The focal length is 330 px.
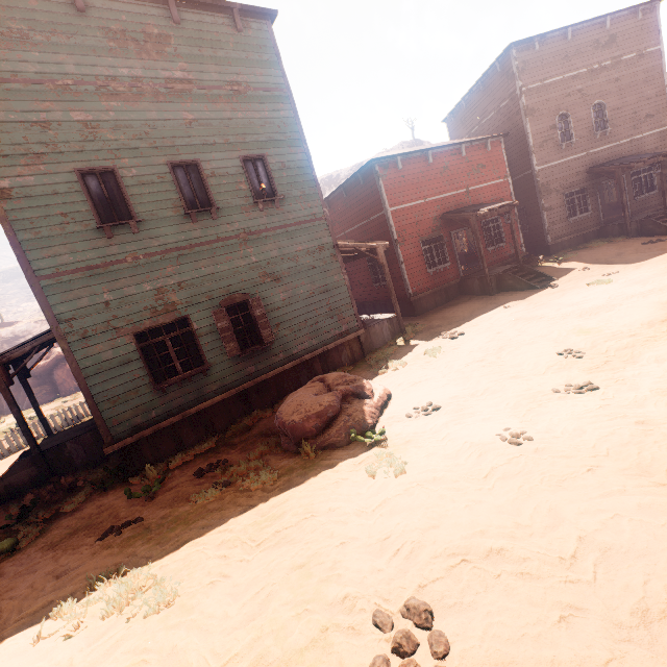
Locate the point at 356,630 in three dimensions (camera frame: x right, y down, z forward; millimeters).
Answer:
(175, 2217, 2494)

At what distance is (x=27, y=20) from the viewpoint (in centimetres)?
713

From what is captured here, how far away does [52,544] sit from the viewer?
6.11 m

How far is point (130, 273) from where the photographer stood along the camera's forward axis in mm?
8078

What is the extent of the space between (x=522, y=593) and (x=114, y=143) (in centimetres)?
1073

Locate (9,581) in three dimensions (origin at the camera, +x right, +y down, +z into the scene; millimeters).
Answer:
(-4840, 3702, 4988)

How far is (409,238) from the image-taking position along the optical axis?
15.1 m

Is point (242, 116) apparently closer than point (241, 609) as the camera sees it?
No

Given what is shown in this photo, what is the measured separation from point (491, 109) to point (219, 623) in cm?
2523

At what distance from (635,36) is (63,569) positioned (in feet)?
97.8

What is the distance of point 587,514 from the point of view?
9.98ft

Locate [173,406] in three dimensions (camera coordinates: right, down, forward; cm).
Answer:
(-410, 188, 854)

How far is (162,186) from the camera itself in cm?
848

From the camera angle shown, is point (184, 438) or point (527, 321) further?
point (527, 321)

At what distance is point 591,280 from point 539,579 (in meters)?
13.0

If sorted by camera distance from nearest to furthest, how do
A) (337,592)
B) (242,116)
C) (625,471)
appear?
1. (337,592)
2. (625,471)
3. (242,116)

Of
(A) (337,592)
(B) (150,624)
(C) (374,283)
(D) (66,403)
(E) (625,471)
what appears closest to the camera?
(A) (337,592)

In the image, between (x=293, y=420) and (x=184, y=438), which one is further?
(x=184, y=438)

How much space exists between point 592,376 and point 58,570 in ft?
30.2

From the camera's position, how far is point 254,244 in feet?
32.2

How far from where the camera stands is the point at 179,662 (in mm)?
2666

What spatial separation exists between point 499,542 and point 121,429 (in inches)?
323

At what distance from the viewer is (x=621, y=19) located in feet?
56.1
